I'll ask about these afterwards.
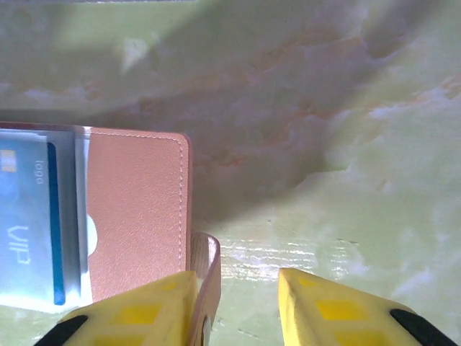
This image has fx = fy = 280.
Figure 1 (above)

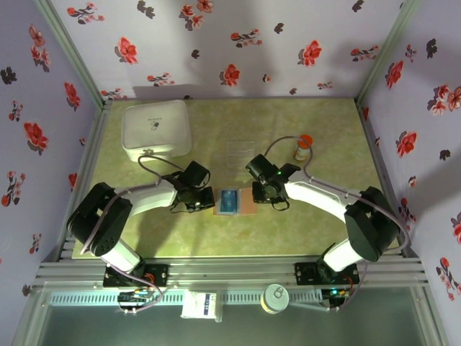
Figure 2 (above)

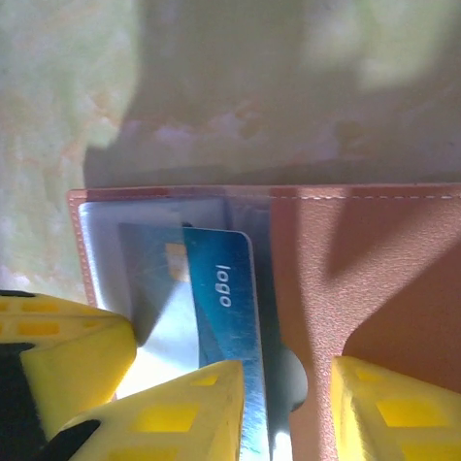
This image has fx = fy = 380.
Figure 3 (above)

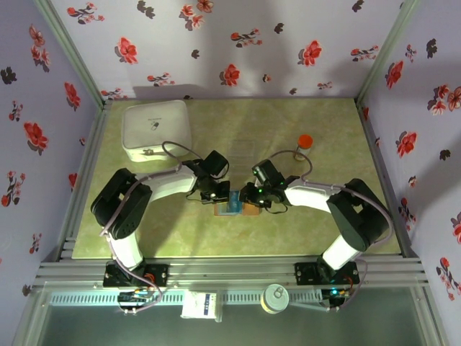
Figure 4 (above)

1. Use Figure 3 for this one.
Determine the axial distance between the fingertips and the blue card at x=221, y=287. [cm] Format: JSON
{"estimate_cm": 1.7}
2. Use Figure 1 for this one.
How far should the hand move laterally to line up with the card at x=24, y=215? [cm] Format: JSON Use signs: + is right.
{"right_cm": -10.8}
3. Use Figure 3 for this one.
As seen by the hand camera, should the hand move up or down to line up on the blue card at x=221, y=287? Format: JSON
{"estimate": "up"}
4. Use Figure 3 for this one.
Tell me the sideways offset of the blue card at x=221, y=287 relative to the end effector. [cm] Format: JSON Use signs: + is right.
{"right_cm": -1.7}
